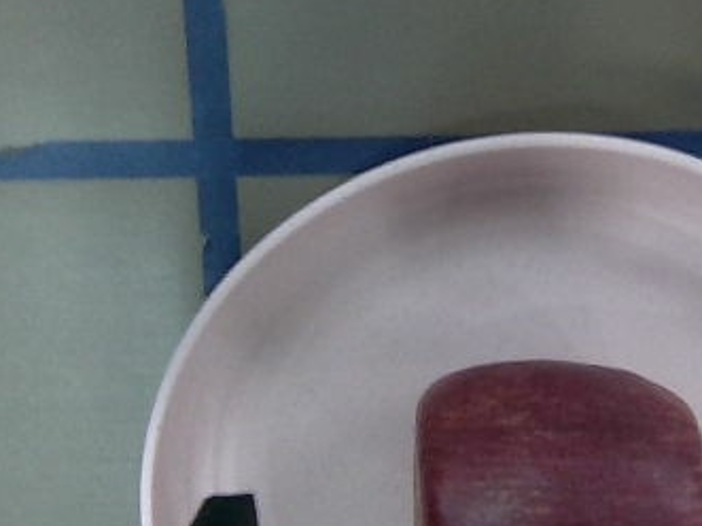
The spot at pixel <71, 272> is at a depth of 26.5 centimetres.
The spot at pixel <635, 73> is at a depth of 23.9 centimetres.
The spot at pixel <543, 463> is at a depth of 19.7 centimetres.
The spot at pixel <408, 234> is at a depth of 24.1 centimetres.
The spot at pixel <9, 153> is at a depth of 25.7 centimetres.
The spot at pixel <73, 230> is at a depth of 26.1 centimetres.
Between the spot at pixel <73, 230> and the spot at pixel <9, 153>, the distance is 2.3 centimetres.
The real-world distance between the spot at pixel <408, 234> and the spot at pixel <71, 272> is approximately 8.8 centimetres.
